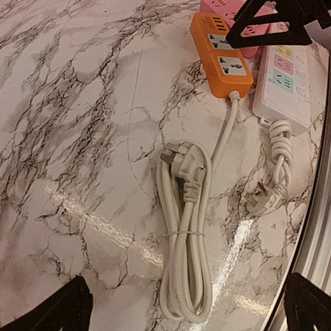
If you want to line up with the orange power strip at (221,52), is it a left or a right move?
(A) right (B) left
(A) right

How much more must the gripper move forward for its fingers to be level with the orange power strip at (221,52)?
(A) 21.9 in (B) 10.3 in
(B) 10.3 in

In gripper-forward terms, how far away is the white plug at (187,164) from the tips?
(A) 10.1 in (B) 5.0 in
(B) 5.0 in

